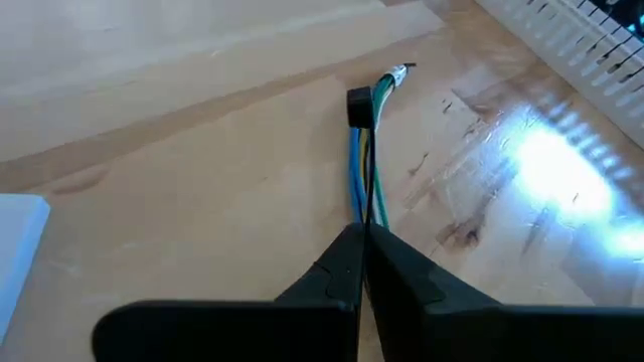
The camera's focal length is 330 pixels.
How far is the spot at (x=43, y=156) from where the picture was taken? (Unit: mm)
~124 millimetres.
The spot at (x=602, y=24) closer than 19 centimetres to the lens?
No.
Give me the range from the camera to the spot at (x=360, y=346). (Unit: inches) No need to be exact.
~5 inches.
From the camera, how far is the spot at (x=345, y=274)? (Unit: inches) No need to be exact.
~3 inches.
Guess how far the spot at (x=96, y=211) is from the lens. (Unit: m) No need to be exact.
~0.12 metres.
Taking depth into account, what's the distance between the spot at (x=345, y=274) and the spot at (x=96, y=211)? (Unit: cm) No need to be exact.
~10 centimetres.
